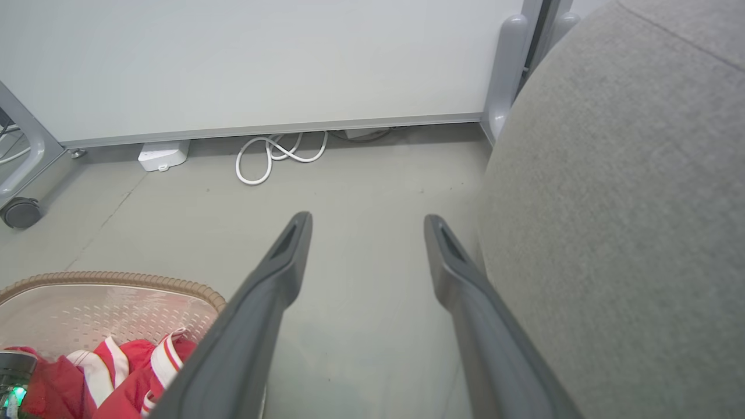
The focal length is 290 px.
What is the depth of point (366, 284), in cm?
41.4
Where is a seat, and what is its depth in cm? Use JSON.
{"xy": [628, 233], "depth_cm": 11.3}
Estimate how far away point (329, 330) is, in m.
0.38
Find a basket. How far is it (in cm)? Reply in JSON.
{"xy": [116, 281], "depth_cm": 26.8}
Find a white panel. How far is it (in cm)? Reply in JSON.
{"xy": [262, 58], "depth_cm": 47.4}
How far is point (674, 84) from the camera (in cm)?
11.0
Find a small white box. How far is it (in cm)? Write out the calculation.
Pixel: (163, 156)
Opposite edges: (138, 158), (187, 154)
Size in pixels = √((187 − 138)² + (158 − 154)²) = 49 px
Real size ≈ 10.5 cm
Distance = focal length × real size ÷ size in pixels = 290 × 10.5 ÷ 49 = 62.1 cm
